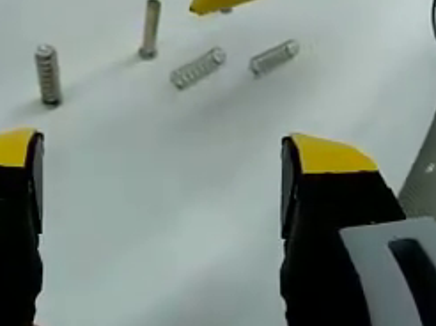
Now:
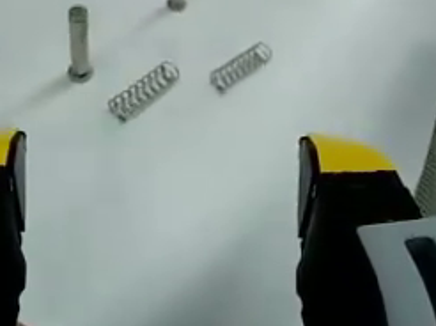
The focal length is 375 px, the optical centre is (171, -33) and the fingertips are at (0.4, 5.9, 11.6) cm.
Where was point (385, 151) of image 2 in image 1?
[368, 152]
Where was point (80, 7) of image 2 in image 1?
[155, 0]
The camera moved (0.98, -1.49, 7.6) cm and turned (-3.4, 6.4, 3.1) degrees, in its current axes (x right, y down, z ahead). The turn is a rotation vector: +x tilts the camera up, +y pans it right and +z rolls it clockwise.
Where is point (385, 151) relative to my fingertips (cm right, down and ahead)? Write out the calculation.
Match in image 1: (368, 152)
Lens distortion: too large to triangulate
Estimated depth: about 21.4 cm
Right of the camera: about 15.4 cm
Down from the camera: about 13.3 cm
Offset = (right, down, depth) - fingertips = (15.4, 13.3, 21.4) - (0.4, 5.9, 11.6) = (15.0, 7.4, 9.8) cm
Is that point where the fingertips would close? no
